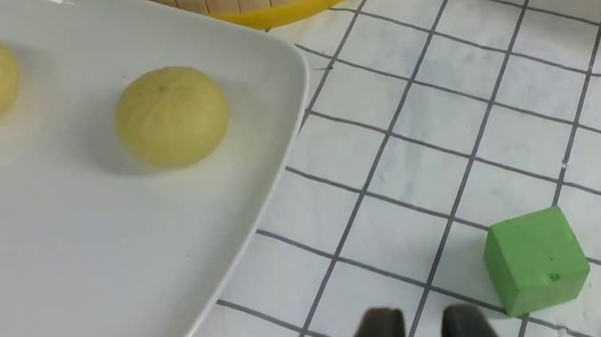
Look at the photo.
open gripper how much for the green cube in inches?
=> 1.7 inches
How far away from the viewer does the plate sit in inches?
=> 15.9 inches
